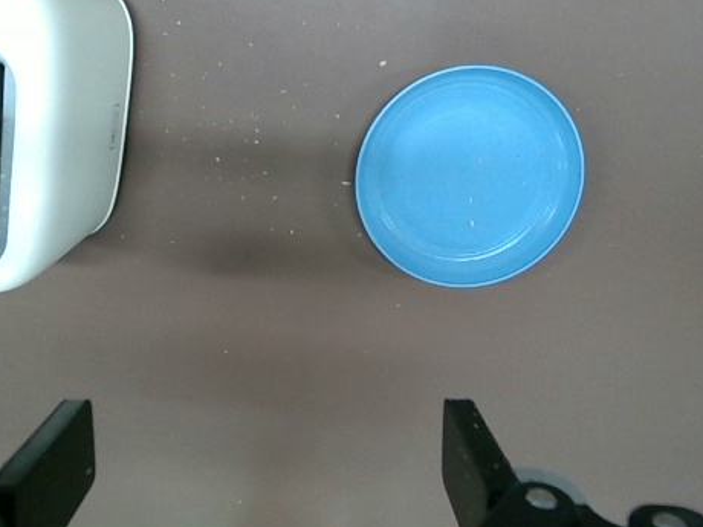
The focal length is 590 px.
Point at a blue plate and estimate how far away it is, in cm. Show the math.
Location: (471, 162)
Edges: (356, 176), (583, 176)
Apparent span = 583 - 356 = 227 px
Actual span ≈ 19.7 cm
Depth = focal length * actual span / apparent span = 590 * 19.7 / 227 = 51.2 cm
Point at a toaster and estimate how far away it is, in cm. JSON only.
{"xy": [25, 37], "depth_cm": 35.4}
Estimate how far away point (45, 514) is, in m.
0.123
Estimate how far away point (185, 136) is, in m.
0.530
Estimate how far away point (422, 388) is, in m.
0.590
